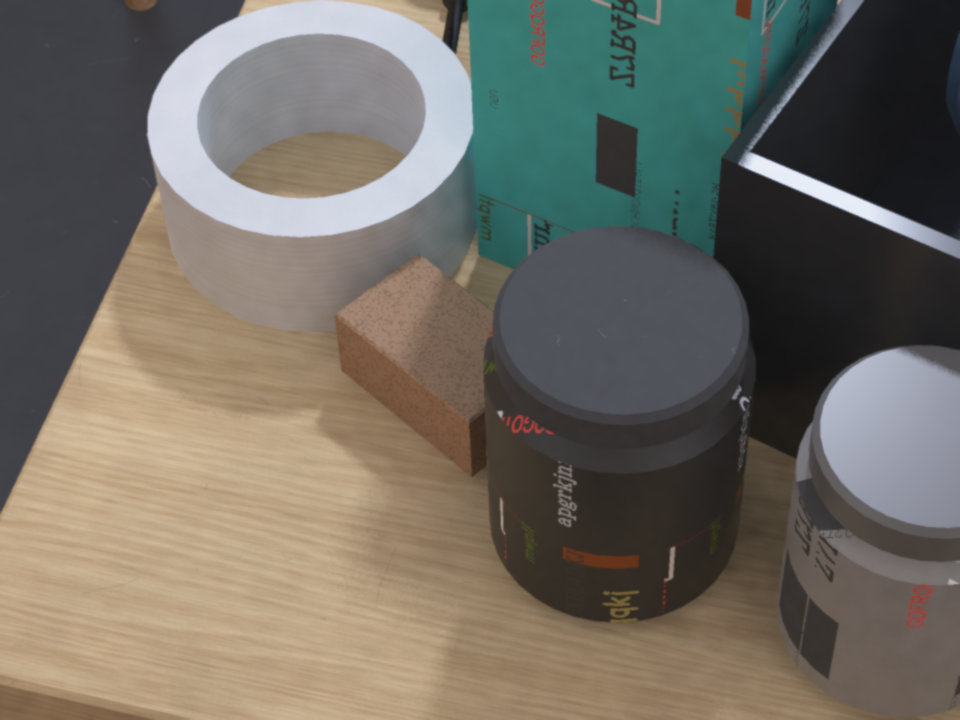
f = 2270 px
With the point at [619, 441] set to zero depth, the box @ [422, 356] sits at 10.0 cm.
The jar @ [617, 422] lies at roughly 60.4 cm from the camera.
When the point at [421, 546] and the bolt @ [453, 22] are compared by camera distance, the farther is the bolt @ [453, 22].
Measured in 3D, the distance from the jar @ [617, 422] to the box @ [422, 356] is 12.1 cm.
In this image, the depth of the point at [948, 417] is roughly 60.8 cm.
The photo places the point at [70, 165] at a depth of 187.0 cm.
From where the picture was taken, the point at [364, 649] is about 68.0 cm away.
